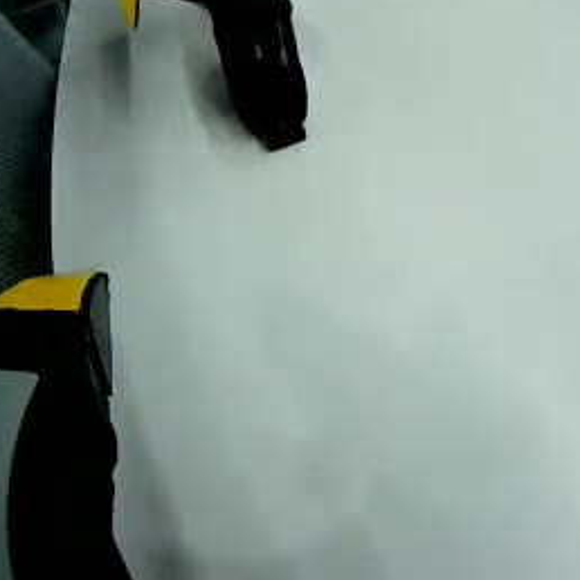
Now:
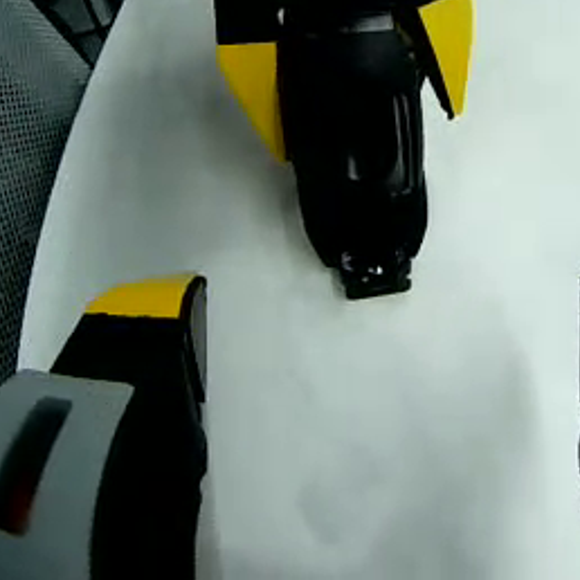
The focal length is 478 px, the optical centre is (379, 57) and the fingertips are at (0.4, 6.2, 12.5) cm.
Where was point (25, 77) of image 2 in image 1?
[8, 84]
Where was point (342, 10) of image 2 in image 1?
out of view
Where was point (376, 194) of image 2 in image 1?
[274, 70]
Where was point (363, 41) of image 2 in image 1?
out of view
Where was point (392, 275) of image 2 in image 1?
[292, 128]
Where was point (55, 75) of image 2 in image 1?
[29, 78]
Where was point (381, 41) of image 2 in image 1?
out of view
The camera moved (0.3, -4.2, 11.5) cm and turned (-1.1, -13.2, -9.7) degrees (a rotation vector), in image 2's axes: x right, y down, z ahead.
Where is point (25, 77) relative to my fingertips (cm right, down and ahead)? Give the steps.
In image 1: (8, 84)
Lens distortion: too large to triangulate
Depth by eye: about 22.4 cm
Right of the camera: about -20.7 cm
Down from the camera: about 1.2 cm
Offset = (right, down, depth) - fingertips = (-20.7, 1.2, 22.4) - (0.4, 6.2, 12.5) = (-21.1, -5.0, 9.9) cm
Would closing now pinch that exact spot? no
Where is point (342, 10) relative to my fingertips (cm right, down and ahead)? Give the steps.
In image 1: out of view, so can't triangulate
Depth by eye: about 15.4 cm
Right of the camera = (x - centre x) * depth / focal length = (342 - 379) * 15.4 / 478 = -1.2 cm
Down from the camera = (y - centre y) * depth / focal length = (10 - 57) * 15.4 / 478 = -1.5 cm
Offset = (right, down, depth) - fingertips = (-1.2, -1.5, 15.4) - (0.4, 6.2, 12.5) = (-1.6, -7.7, 2.9) cm
Would closing now pinch that exact spot? no
